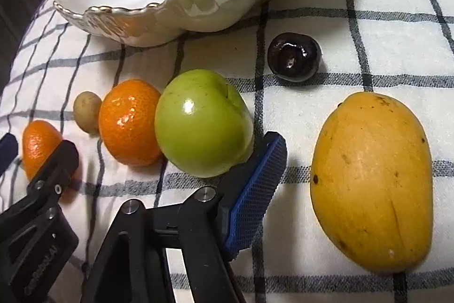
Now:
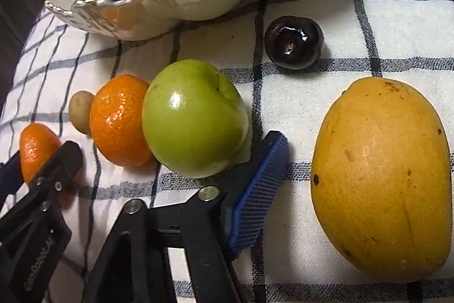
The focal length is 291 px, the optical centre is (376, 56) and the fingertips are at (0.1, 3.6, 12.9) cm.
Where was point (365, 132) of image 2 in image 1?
[359, 139]
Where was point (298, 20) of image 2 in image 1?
[299, 37]
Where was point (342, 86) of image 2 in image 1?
[337, 98]
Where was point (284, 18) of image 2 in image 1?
[285, 35]
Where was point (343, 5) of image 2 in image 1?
[338, 24]
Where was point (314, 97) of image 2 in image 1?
[312, 107]
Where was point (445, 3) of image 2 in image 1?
[432, 24]
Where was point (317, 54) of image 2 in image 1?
[315, 68]
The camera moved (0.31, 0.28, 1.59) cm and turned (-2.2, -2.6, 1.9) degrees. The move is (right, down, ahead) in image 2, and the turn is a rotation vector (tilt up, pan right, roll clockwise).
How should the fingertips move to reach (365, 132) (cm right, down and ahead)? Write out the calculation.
In image 1: (359, 139)
Lens distortion: too large to triangulate
Estimated depth: about 9.0 cm
Right of the camera = (x - centre x) * depth / focal length = (365 - 376) * 9.0 / 291 = -0.3 cm
Down from the camera = (y - centre y) * depth / focal length = (132 - 56) * 9.0 / 291 = 2.4 cm
From the fingertips = (right, down, depth) - fingertips = (-0.3, 2.4, 9.0) - (0.1, 3.6, 12.9) = (-0.4, -1.2, -3.9) cm
Would closing now pinch that exact spot? no
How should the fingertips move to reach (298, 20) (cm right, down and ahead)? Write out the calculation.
In image 1: (299, 37)
Lens distortion: small
Corrected for the turn = (299, 37) rotated by (2.2, 2.6, -1.9) degrees = (312, 28)
Shift in x = 312 - 298 = 14 px
Pixels from centre = 312 - 376 = -64 px
Depth = (focal length * move right - pixels from centre * move ahead) / shift = (291 * 0.31 - (-64) * 1.59) / 14 = (90.21 - (-101.76)) / 14 = 191.97 / 14 = 13.7 cm
Right of the camera = (x - centre x) * depth / focal length = (298 - 376) * 13.7 / 291 = -3.7 cm
Down from the camera = (y - centre y) * depth / focal length = (20 - 56) * 13.7 / 291 = -1.7 cm
From the fingertips = (right, down, depth) - fingertips = (-3.7, -1.7, 13.7) - (0.1, 3.6, 12.9) = (-3.8, -5.3, 0.8) cm
Would closing now pinch that exact spot? no
